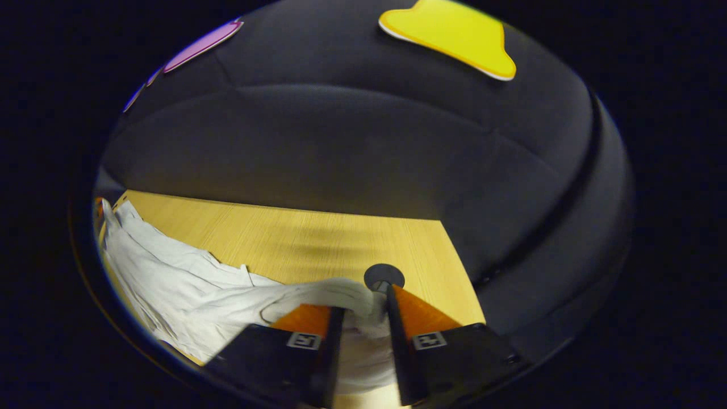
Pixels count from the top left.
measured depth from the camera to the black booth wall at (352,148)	20.6 cm
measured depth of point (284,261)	21.2 cm
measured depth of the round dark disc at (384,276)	21.5 cm
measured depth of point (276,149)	19.8 cm
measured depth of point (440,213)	31.8 cm
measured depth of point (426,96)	15.2 cm
